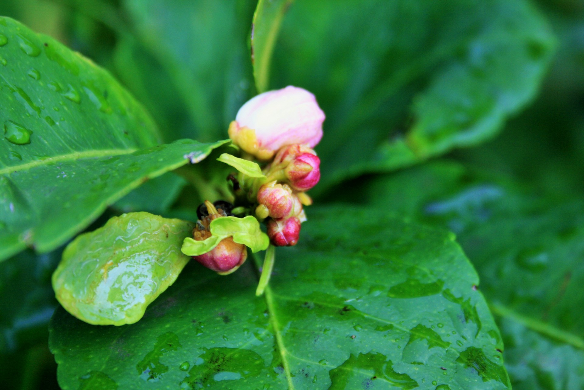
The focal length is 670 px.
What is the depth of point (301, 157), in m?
0.131
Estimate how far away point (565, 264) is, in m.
0.177
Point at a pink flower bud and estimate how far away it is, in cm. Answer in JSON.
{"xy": [278, 122], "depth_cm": 13.5}
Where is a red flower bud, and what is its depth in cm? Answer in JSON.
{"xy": [223, 249], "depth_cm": 12.4}
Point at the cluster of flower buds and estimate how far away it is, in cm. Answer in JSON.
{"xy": [283, 170], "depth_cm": 13.2}
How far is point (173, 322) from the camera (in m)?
0.127
